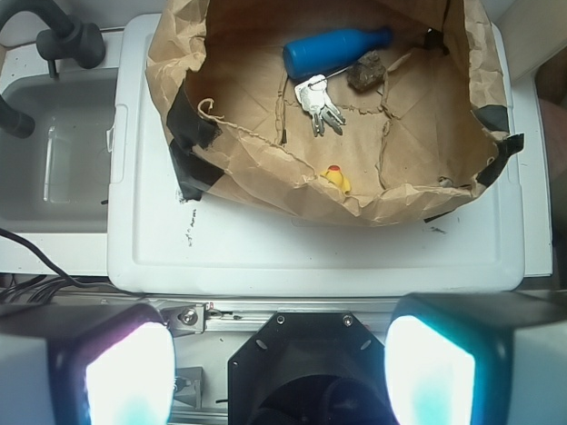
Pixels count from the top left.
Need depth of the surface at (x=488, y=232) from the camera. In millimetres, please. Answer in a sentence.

Its depth is about 288 mm.

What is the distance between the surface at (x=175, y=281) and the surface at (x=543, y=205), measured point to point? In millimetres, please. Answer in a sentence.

That's roughly 373 mm.

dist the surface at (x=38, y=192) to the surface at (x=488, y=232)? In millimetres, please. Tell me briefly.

Around 468 mm, point to point.

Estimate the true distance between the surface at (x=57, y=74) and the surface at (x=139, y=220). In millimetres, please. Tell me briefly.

Roughly 201 mm in a straight line.

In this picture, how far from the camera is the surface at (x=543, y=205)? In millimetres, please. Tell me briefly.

About 293 mm from the camera.

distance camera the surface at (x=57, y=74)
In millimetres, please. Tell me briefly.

Roughly 307 mm.

